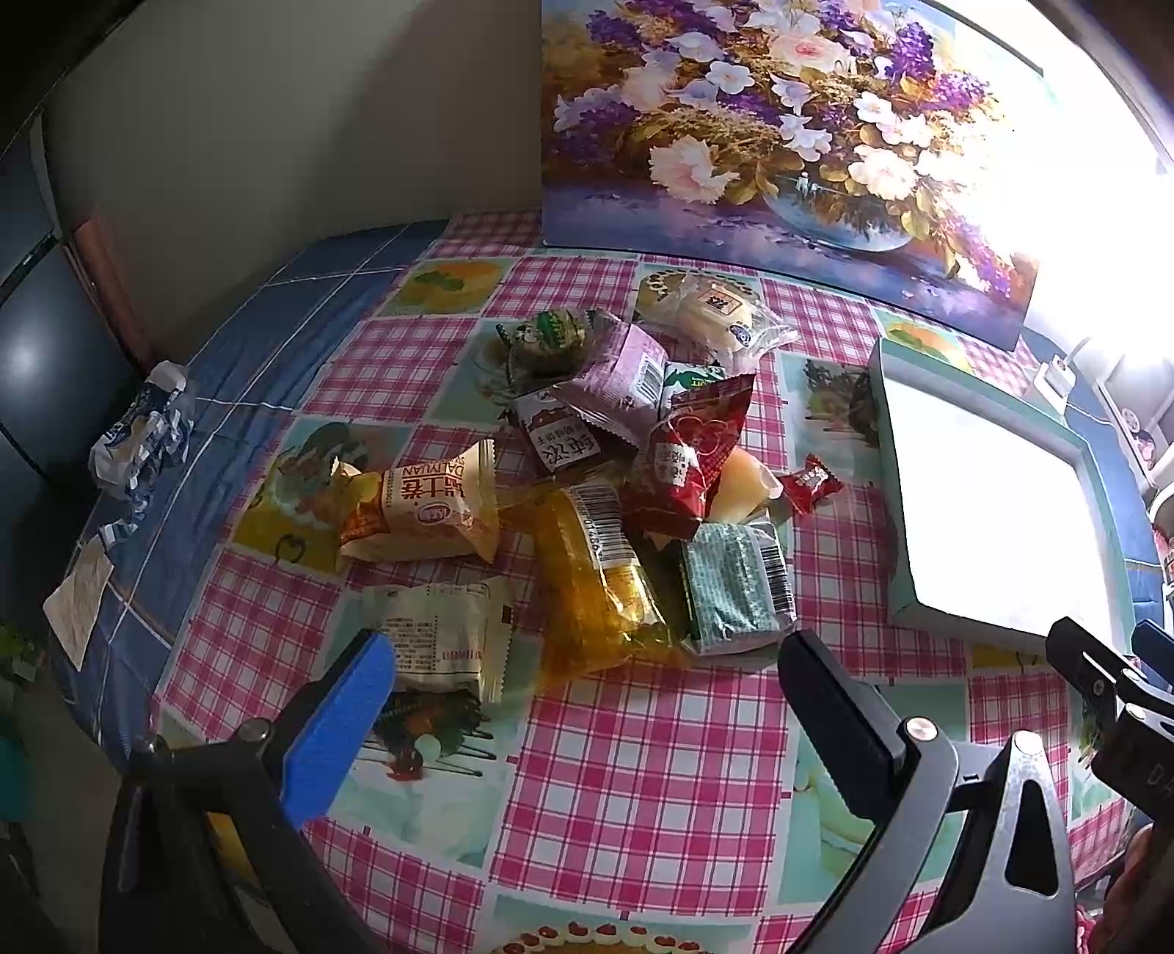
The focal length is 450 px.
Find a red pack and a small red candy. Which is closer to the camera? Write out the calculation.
Red pack: pixel (666, 492), depth ≈ 19.0 cm
Small red candy: pixel (808, 485), depth ≈ 23.6 cm
Depths: 19.0 < 23.6
Closer: red pack
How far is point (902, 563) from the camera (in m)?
0.197
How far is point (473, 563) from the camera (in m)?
0.238
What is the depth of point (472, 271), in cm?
41.4
